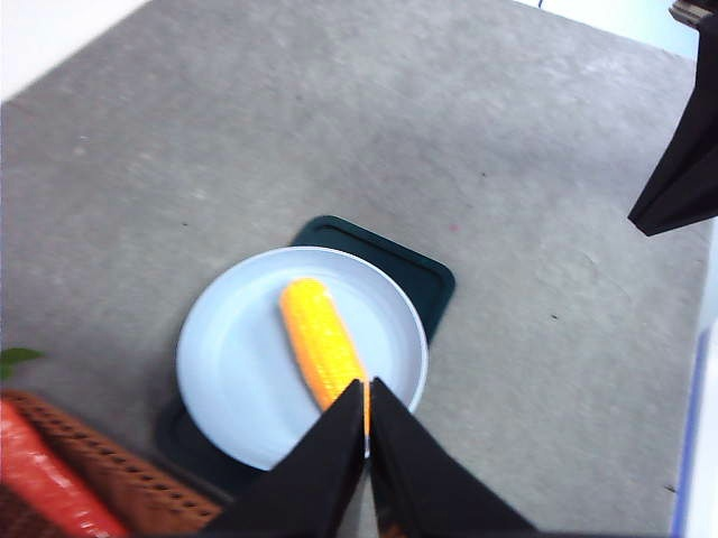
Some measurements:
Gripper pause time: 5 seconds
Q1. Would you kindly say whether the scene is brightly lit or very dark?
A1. Brightly lit

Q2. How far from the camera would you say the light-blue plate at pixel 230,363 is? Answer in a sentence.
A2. Looking through the camera, the light-blue plate at pixel 230,363 is about 44.2 cm away.

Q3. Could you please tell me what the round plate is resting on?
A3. A dark, flat tray-like object

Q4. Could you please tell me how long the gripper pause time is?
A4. The gripper pause time is 5 seconds.

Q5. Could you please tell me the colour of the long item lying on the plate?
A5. Yellow-orange

